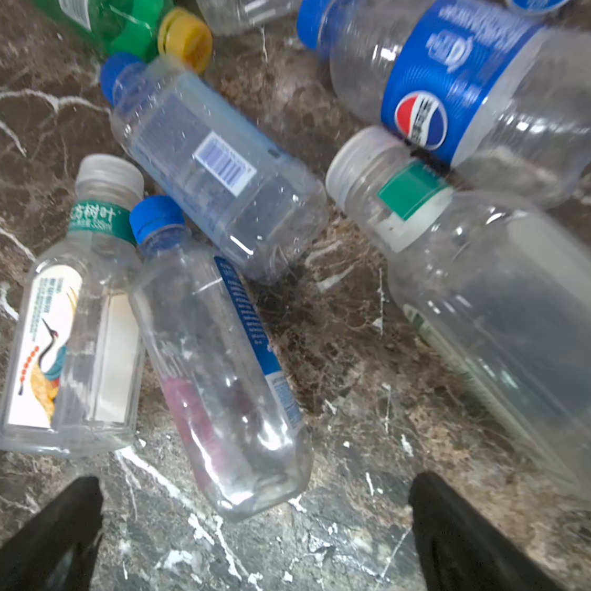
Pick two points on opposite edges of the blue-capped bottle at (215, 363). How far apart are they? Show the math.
Physical size ≈ 15.9 cm
Edge pixels: (150, 197), (272, 506)
Apparent size = sqrt((272 - 150)^2 + (506 - 197)^2) = 332 px
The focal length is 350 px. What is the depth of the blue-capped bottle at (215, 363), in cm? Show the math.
Distance from the camera = focal length * physical size / apparent size = 350 * 15.9 / 332 = 16.8 cm
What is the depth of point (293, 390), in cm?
20.2
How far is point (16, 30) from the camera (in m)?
0.311
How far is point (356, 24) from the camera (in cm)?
17.0
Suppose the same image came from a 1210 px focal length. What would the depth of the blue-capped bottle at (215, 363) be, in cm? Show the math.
Distance from the camera = focal length * physical size / apparent size = 1210 * 15.9 / 332 = 57.9 cm
